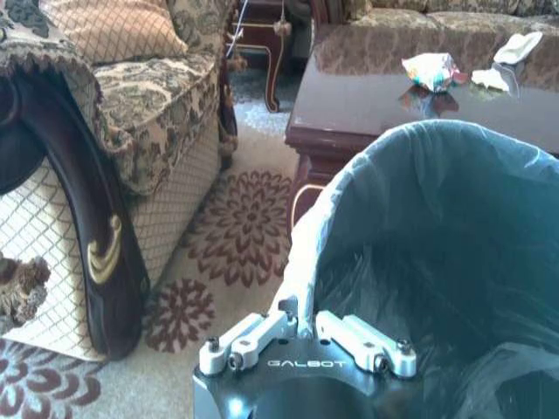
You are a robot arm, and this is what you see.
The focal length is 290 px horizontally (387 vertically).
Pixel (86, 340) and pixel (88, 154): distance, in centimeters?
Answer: 33.1 cm.
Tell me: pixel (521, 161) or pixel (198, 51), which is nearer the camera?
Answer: Pixel (521, 161).
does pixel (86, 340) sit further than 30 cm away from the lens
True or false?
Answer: True.
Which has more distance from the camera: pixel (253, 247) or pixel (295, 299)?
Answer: Pixel (253, 247).
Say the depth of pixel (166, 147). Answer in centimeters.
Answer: 76.0 cm.
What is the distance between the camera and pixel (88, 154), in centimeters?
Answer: 55.6 cm.
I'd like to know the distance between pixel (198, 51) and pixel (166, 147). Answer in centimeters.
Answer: 47.7 cm.
